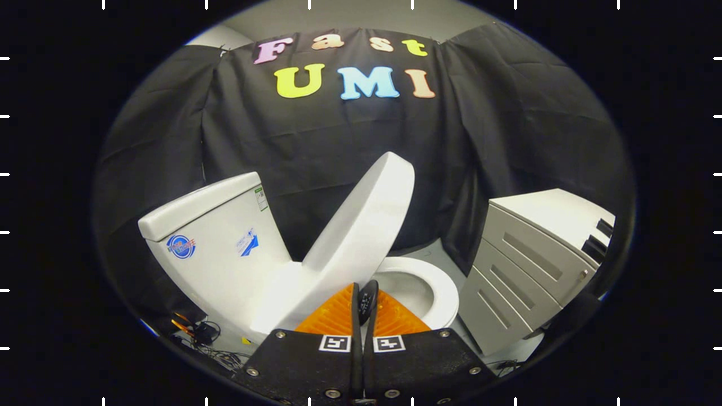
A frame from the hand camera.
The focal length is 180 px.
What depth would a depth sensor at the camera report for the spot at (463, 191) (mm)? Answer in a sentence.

From the look of it, the spot at (463, 191) is 1031 millimetres from the camera.

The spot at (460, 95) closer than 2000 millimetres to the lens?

Yes.

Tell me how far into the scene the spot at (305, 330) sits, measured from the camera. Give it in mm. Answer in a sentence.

The spot at (305, 330) sits 79 millimetres from the camera.

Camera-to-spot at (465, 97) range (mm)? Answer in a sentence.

The spot at (465, 97) has a depth from the camera of 860 millimetres.

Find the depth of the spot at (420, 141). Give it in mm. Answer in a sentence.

In this image, the depth of the spot at (420, 141) is roughly 998 millimetres.

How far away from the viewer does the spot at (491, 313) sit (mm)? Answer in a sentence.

Relative to the camera, the spot at (491, 313) sits at a depth of 335 millimetres.

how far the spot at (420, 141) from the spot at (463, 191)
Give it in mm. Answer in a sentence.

The spot at (463, 191) lies at a distance from the spot at (420, 141) of about 442 millimetres.

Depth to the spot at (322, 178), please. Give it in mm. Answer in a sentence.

The depth at the spot at (322, 178) is 967 millimetres.

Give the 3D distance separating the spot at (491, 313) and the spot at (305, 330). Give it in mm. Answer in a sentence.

The distance of the spot at (491, 313) from the spot at (305, 330) is about 513 millimetres.

